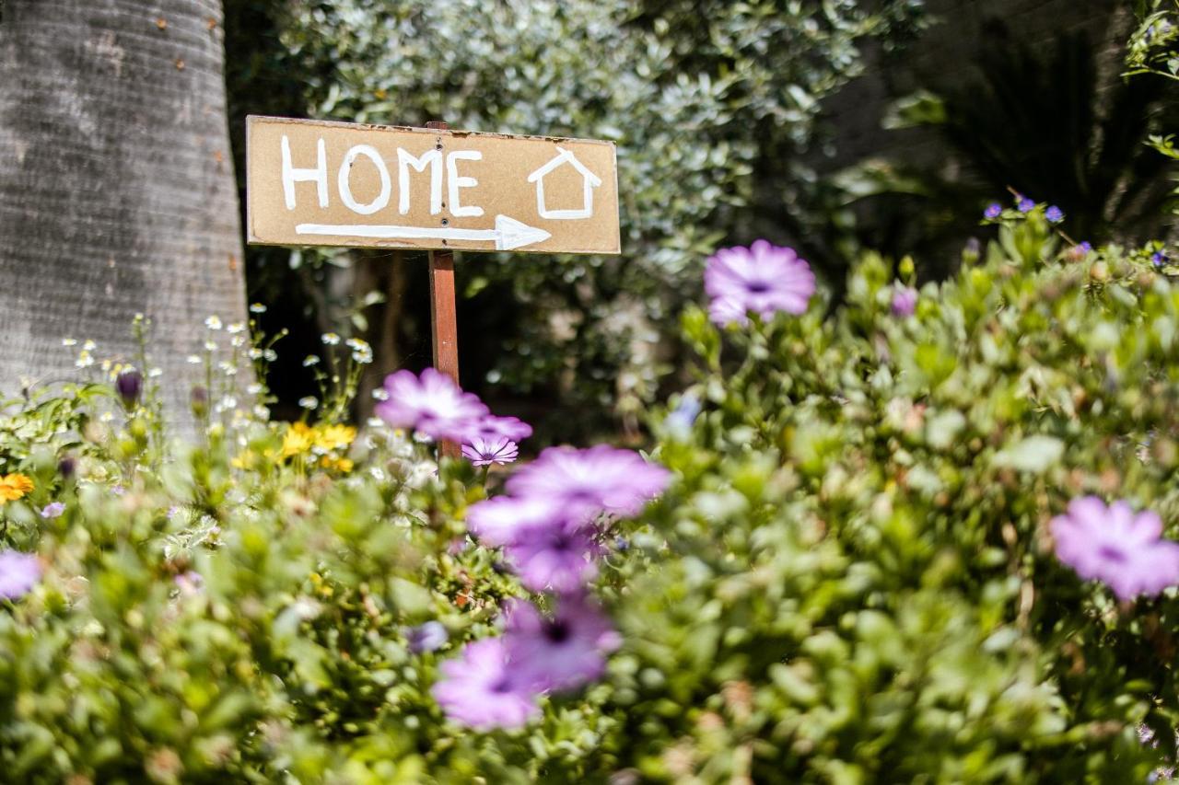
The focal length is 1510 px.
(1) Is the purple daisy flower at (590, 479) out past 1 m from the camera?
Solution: nope
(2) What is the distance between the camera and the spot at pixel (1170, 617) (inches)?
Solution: 25.8 in
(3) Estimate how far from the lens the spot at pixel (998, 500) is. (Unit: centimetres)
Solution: 65.9 cm
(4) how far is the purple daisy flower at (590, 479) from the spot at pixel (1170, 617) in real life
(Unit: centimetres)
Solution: 26.3 cm
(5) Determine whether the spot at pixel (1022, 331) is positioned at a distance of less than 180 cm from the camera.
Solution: yep
